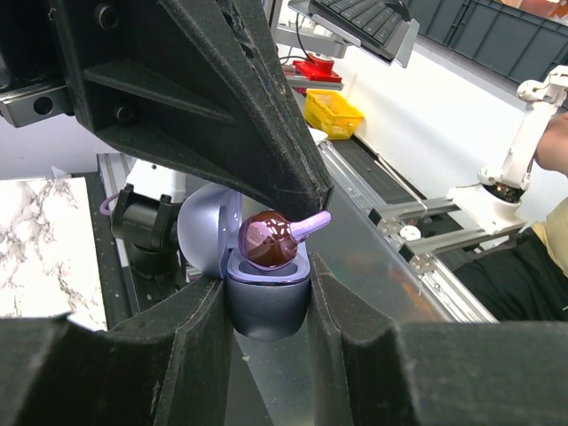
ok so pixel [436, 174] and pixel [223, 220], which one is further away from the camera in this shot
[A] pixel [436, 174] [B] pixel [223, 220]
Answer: [A]
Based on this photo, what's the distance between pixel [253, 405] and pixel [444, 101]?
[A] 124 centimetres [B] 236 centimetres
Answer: [B]
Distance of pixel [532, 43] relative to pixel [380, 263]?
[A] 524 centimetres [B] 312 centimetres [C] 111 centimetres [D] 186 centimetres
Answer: [D]
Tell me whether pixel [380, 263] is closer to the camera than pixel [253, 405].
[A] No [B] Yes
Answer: [A]
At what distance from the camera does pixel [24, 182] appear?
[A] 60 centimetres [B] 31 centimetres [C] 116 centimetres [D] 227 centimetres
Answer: [A]
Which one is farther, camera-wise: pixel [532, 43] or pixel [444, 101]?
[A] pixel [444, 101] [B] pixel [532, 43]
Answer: [A]
